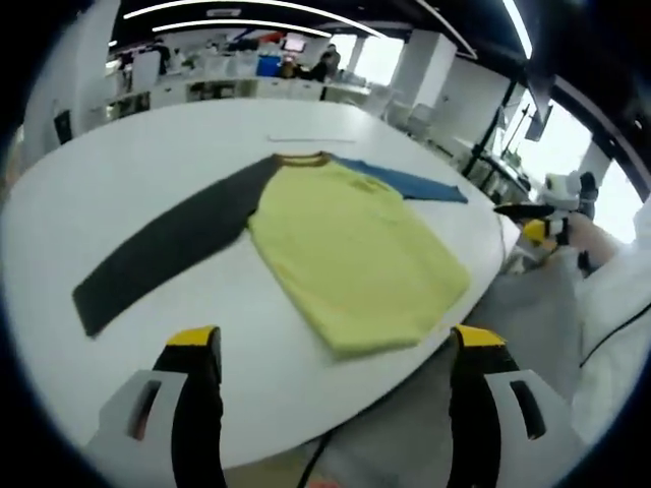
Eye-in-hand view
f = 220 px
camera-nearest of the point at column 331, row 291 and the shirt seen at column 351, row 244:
The point at column 331, row 291
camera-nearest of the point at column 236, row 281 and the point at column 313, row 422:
The point at column 313, row 422
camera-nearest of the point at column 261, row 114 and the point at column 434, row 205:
The point at column 434, row 205
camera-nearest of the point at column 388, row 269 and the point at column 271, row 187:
The point at column 388, row 269
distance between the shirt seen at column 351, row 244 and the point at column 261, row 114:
25.8 inches
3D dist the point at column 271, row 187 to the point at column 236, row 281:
7.6 inches
